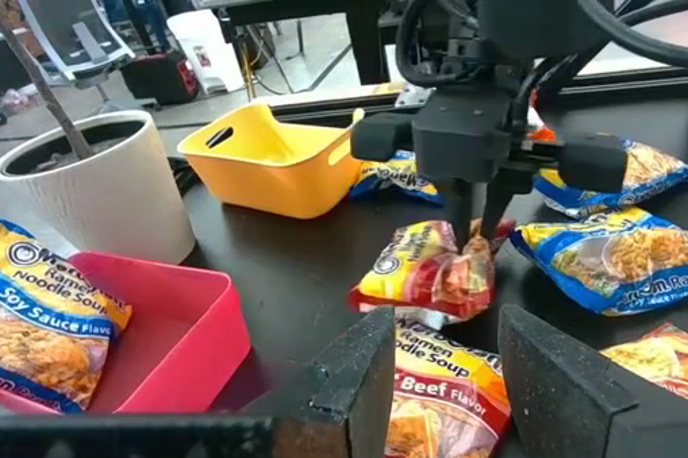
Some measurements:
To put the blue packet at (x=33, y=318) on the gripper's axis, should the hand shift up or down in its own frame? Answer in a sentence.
To aim directly at the blue packet at (x=33, y=318), the end effector must shift, in its own frame, down.
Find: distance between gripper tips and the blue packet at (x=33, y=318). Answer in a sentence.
The straight-line distance between the gripper tips and the blue packet at (x=33, y=318) is 355mm.
